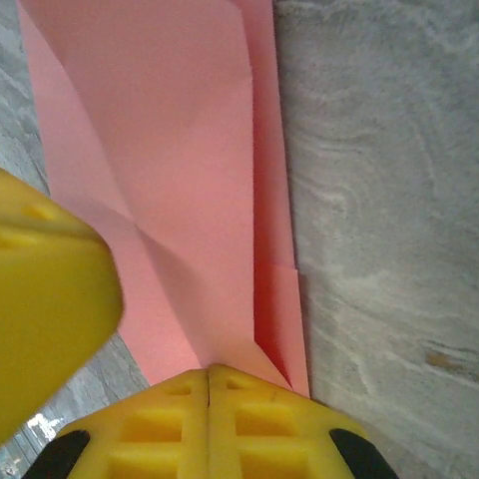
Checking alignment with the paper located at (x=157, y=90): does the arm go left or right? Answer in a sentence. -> Horizontally, the paper located at (x=157, y=90) is offset from the gripper to the left.
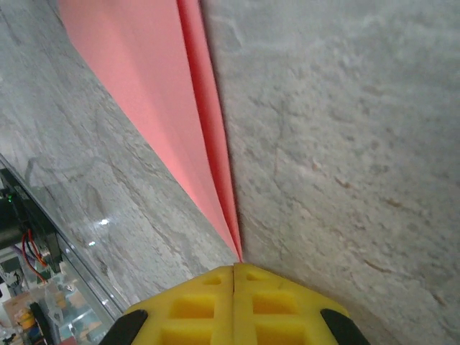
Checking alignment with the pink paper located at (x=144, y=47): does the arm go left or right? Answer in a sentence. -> Horizontally, the pink paper located at (x=144, y=47) is offset from the gripper to the left.
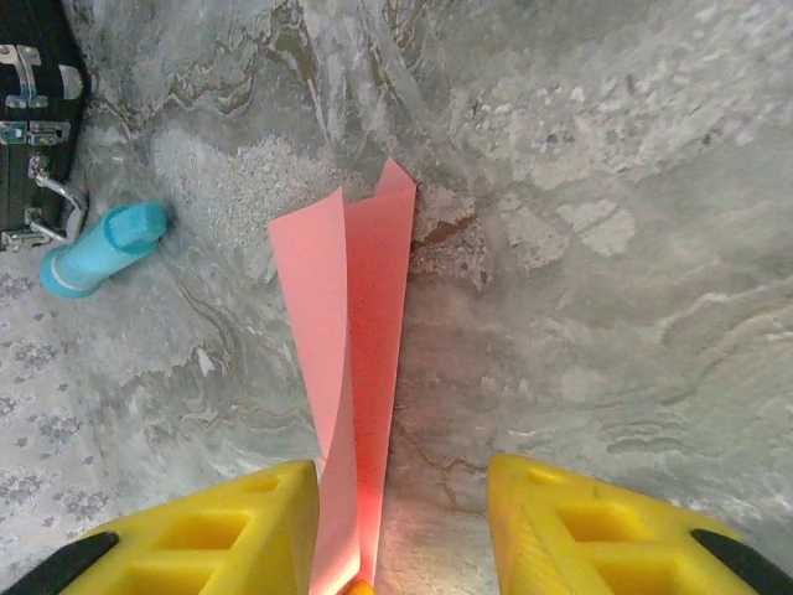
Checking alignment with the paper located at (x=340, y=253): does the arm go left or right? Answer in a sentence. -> Horizontally, the paper located at (x=340, y=253) is offset from the gripper to the left.
